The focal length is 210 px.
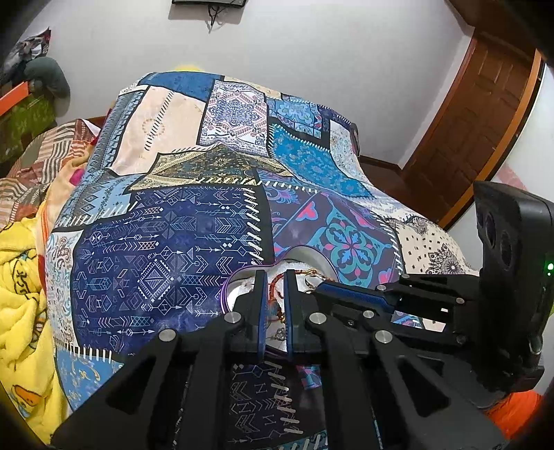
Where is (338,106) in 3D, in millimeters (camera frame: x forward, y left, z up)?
(1375, -447, 867)

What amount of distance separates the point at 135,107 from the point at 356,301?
20.71 inches

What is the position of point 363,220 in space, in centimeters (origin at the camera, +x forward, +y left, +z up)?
(28.5, -12.0, 0.4)

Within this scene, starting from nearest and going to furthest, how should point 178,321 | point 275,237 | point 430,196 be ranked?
point 178,321 < point 275,237 < point 430,196

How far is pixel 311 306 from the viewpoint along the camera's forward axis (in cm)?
9.0

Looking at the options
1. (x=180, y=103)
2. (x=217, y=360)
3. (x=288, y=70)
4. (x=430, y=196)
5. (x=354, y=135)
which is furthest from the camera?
(x=430, y=196)

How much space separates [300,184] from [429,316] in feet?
0.76

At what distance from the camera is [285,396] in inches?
4.78

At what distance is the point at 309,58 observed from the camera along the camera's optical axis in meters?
1.04

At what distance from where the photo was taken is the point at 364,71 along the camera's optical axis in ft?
3.80

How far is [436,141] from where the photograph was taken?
150.2 cm

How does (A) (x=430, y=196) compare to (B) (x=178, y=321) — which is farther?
(A) (x=430, y=196)

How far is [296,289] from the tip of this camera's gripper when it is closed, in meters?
0.03

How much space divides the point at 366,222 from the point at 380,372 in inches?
10.18

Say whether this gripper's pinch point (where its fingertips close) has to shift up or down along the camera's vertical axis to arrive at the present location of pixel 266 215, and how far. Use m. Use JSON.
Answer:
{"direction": "up", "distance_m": 0.043}

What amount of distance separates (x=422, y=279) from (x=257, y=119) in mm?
529

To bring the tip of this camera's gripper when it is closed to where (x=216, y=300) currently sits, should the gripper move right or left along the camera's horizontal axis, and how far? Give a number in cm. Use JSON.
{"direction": "left", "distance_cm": 5.0}

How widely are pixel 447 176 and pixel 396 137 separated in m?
0.62

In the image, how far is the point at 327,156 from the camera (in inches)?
24.06

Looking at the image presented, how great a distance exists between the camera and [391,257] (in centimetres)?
25.9

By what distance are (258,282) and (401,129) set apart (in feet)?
7.03

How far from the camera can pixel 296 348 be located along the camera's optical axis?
0.219 ft

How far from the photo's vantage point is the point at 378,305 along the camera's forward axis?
12.0 centimetres

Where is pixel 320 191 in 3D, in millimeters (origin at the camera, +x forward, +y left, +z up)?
(299, -61, 45)

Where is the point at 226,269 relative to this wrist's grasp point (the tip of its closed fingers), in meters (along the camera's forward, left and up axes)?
(0.043, 0.044, -0.004)

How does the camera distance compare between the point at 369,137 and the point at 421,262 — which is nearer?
the point at 421,262

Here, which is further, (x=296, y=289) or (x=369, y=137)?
(x=369, y=137)
